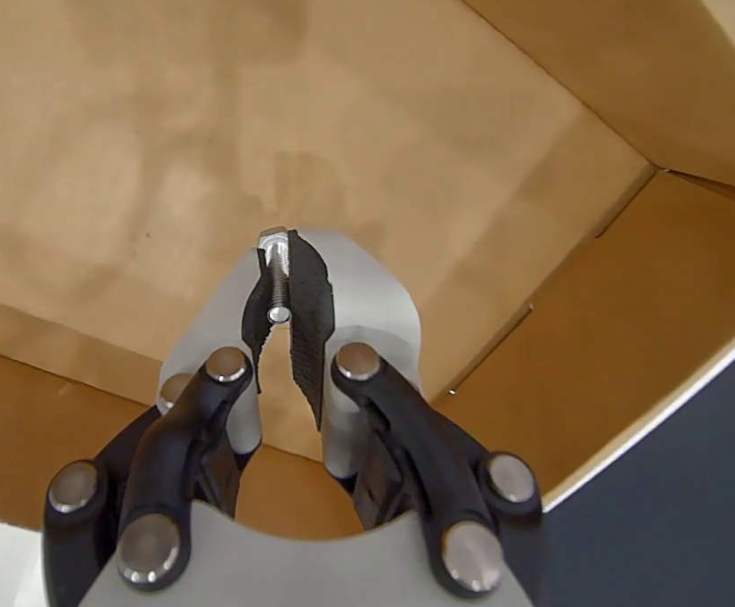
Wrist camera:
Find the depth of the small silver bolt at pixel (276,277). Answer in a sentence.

Seen from the camera, the small silver bolt at pixel (276,277) lies at a depth of 0.123 m.

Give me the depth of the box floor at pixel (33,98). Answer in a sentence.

From the viewpoint of this photo, the box floor at pixel (33,98) is 0.115 m away.

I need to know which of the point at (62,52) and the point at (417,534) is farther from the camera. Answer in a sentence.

Comparing the point at (62,52) with the point at (417,534), the object at greater depth is the point at (62,52).

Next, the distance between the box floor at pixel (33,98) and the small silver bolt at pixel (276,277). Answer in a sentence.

The actual distance between the box floor at pixel (33,98) and the small silver bolt at pixel (276,277) is close to 0.095 m.

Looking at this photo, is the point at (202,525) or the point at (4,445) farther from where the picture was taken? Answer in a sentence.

In terms of distance to the camera, between the point at (202,525) and the point at (4,445) the larger belongs to the point at (4,445).

